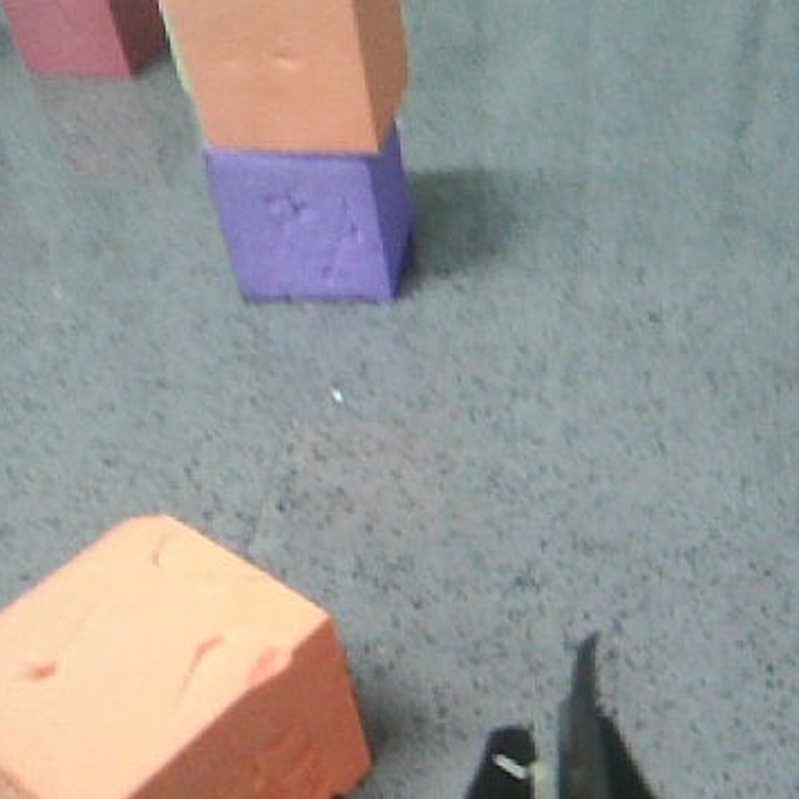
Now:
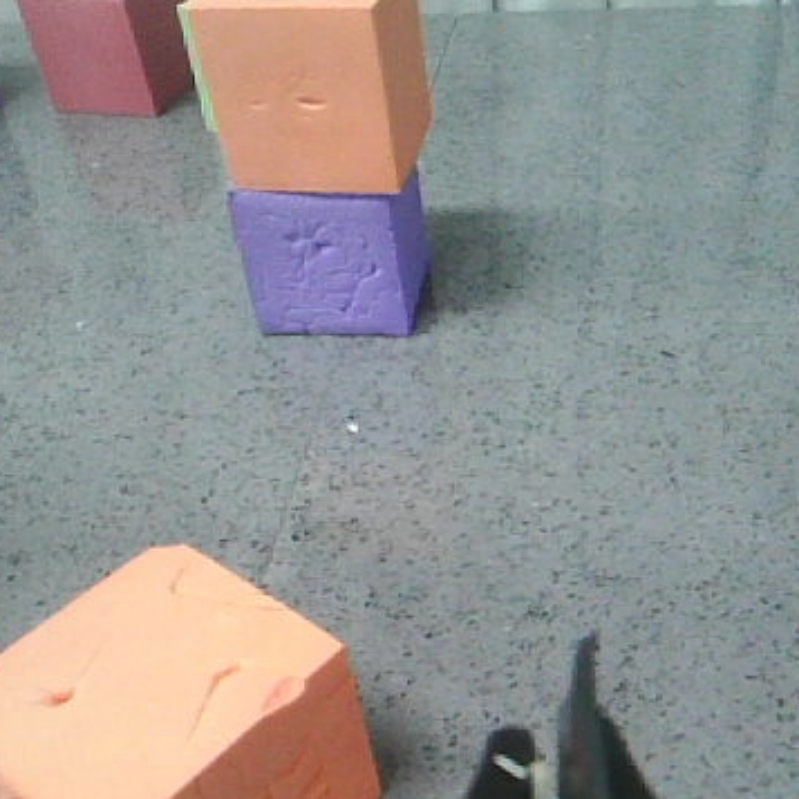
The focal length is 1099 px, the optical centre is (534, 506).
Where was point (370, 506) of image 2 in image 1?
[356, 476]
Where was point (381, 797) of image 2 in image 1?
[370, 768]
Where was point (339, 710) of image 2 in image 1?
[326, 682]
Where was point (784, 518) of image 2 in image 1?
[773, 483]
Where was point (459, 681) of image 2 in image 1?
[448, 651]
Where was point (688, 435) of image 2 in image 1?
[676, 399]
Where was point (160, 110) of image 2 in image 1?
[134, 71]
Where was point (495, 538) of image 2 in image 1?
[482, 506]
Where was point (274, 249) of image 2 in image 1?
[252, 213]
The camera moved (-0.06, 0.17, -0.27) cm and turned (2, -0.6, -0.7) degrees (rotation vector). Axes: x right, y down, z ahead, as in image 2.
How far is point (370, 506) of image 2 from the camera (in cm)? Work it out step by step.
In image 1: (356, 476)
Lens distortion: small
With the camera's turn undone = (356, 476) rotated by (-2, 0.6, 0.7) degrees = (368, 512)
Shift in y = 512 - 506 = 6 px, too small to triangulate
Estimated depth ~ 35.5 cm
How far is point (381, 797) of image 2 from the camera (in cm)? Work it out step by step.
In image 1: (370, 768)
Lens distortion: small
With the camera's turn undone = (370, 768) rotated by (-2, 0.6, 0.7) degrees = (377, 806)
Shift in y = 806 - 797 = 9 px, too small to triangulate
Estimated depth ~ 27.6 cm
